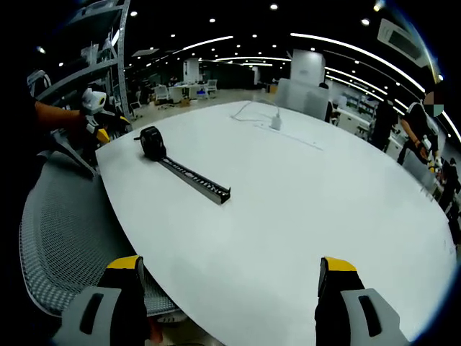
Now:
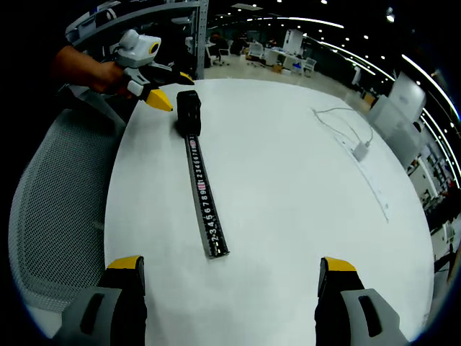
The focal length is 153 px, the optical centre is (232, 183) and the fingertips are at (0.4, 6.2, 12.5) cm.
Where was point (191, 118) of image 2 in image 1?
[158, 144]
